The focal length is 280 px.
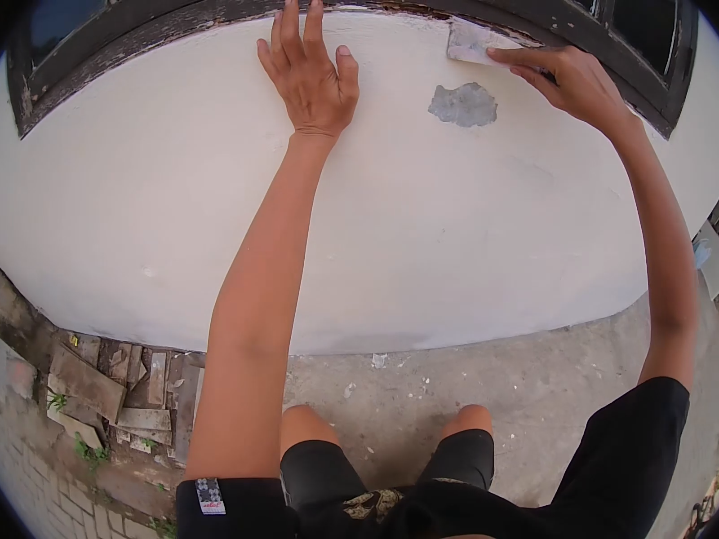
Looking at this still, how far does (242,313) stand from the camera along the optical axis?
0.656 feet

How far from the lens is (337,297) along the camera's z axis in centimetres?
58.8

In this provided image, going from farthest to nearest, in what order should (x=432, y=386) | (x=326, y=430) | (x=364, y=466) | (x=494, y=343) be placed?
(x=494, y=343) → (x=432, y=386) → (x=364, y=466) → (x=326, y=430)

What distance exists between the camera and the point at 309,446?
0.538 m

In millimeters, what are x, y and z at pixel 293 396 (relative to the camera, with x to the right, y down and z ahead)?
(-211, 402, 791)

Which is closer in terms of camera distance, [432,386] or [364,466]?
[364,466]

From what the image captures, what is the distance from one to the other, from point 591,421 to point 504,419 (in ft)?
2.241

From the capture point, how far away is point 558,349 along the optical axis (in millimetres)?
862

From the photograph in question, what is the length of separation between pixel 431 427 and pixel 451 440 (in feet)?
0.585

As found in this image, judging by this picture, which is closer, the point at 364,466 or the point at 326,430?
the point at 326,430

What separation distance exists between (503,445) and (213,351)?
934 millimetres

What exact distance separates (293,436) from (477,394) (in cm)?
61.0

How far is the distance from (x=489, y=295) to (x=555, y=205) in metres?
0.307

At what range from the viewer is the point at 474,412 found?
62.0cm

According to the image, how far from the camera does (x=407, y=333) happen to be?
2.423 ft

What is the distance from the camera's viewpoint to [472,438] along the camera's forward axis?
1.777ft

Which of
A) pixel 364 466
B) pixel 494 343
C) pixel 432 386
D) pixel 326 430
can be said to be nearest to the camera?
pixel 326 430

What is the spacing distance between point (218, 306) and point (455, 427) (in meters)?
0.650

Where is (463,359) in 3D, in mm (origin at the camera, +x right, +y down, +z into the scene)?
(361, 314, 882)

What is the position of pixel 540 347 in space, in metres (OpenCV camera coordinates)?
(0.713, 0.307, 0.890)

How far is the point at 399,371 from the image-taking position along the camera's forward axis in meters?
0.852

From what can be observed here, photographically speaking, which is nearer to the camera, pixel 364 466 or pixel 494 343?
pixel 364 466

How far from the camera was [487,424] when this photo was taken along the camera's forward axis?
57.7 centimetres
